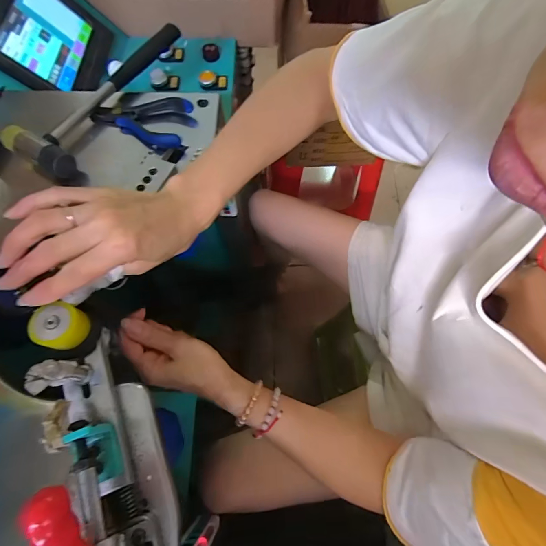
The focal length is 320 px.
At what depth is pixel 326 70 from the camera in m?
0.353

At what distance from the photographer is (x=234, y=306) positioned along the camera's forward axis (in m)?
1.063

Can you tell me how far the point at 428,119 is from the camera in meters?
0.263

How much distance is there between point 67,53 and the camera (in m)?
0.498

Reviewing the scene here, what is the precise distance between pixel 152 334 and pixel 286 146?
0.251 m

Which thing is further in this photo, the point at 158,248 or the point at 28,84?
the point at 28,84

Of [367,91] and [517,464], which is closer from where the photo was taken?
[517,464]

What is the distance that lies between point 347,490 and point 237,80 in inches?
28.42

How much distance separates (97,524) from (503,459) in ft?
0.903

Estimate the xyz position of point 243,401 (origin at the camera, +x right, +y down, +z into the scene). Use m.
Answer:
(-0.032, 0.139, 0.349)

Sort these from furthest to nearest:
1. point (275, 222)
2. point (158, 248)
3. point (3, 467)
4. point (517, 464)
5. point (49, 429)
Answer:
point (275, 222) > point (3, 467) > point (158, 248) > point (49, 429) > point (517, 464)

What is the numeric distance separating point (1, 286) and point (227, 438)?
0.339 metres

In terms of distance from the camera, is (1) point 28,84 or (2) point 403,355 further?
(1) point 28,84

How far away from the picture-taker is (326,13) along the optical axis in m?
0.754

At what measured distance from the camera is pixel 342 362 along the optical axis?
3.151 feet

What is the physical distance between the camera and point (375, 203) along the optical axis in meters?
0.983

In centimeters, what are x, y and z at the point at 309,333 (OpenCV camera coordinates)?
(11.8, 19.3, 102.4)

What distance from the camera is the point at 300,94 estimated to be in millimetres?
354

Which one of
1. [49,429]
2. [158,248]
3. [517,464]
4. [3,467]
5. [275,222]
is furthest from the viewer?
[275,222]

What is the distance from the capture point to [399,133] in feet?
0.981

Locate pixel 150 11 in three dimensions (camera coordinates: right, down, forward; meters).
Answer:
(-0.203, -0.437, 0.559)

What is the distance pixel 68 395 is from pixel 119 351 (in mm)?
67

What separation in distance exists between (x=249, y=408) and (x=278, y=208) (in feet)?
1.322
